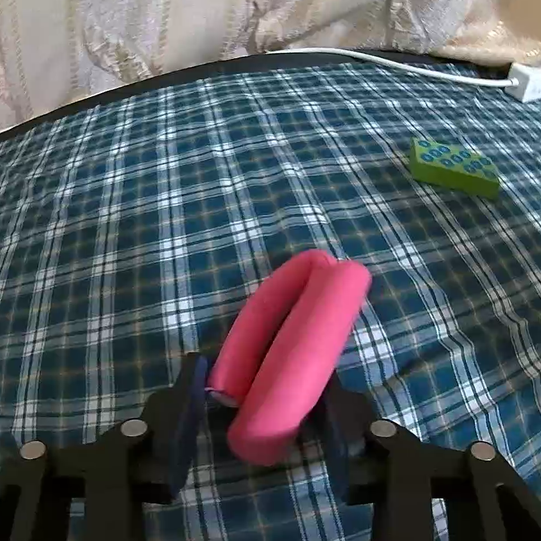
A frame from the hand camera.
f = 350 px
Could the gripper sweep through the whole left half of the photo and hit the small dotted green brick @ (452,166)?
no
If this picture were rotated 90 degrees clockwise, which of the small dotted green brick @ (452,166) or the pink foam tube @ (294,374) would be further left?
the pink foam tube
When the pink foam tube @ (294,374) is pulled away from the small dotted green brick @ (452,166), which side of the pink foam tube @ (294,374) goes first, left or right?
left
